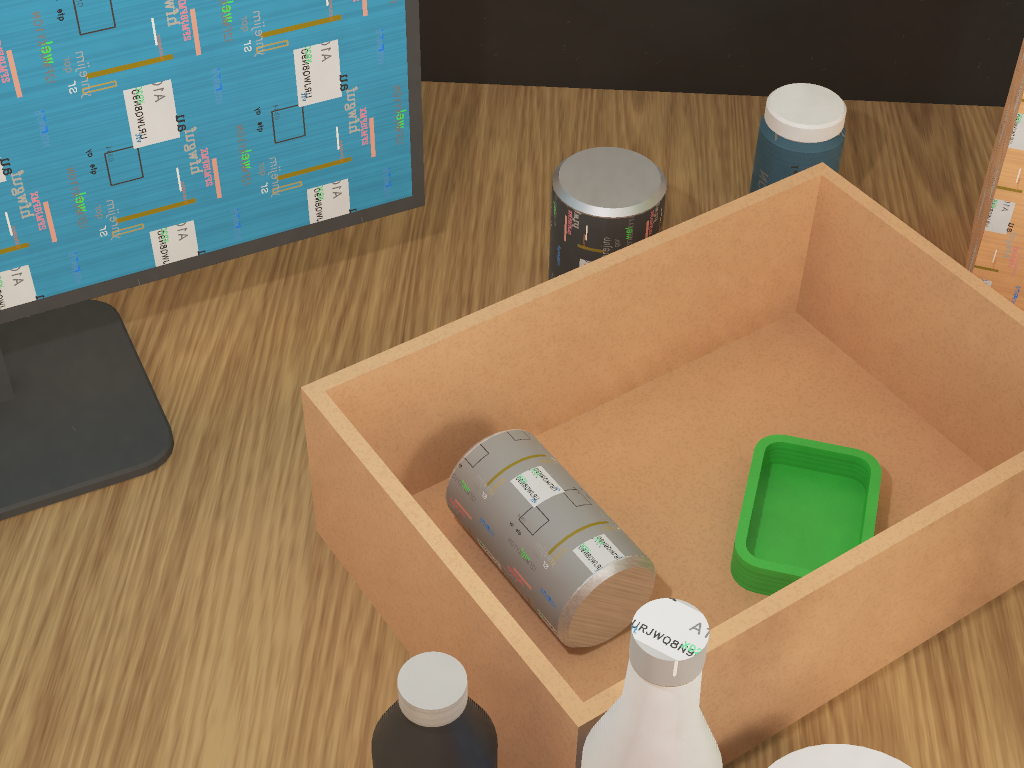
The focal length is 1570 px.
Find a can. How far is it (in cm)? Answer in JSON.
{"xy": [550, 538], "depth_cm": 85.4}
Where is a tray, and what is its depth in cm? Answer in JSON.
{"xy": [802, 510], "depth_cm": 95.0}
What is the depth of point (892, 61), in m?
1.249
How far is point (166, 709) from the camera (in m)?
0.849
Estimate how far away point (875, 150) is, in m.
1.227
